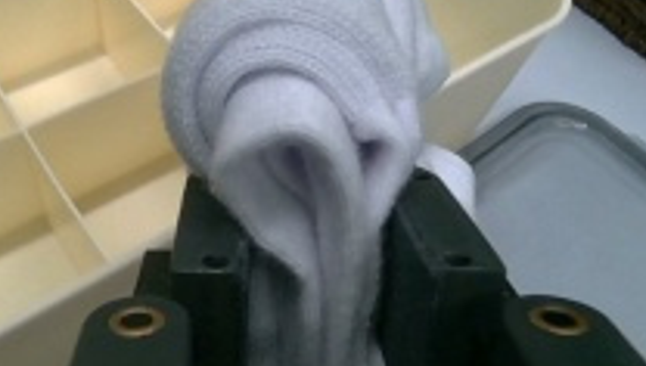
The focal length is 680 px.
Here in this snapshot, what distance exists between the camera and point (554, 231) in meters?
0.27

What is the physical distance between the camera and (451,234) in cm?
8.4

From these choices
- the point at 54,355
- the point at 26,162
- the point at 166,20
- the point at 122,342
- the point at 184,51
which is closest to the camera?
the point at 122,342

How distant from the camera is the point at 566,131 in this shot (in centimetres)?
30.3

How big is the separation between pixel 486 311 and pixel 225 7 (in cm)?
4.8

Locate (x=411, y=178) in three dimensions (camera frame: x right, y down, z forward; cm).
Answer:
(1.2, -0.1, 10.0)

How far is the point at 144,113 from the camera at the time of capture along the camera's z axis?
0.22m

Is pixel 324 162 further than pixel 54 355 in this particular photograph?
No

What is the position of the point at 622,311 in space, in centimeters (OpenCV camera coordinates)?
(10.7, 4.6, 25.8)

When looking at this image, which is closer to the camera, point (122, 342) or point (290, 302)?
point (122, 342)

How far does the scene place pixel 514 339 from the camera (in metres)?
0.07

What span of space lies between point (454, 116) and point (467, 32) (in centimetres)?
5.5

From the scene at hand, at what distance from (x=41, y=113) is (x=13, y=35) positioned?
0.100 feet

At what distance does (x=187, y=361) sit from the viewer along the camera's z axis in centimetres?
6.4

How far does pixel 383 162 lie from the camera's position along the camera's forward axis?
0.09 m

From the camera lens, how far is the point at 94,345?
6.5 centimetres
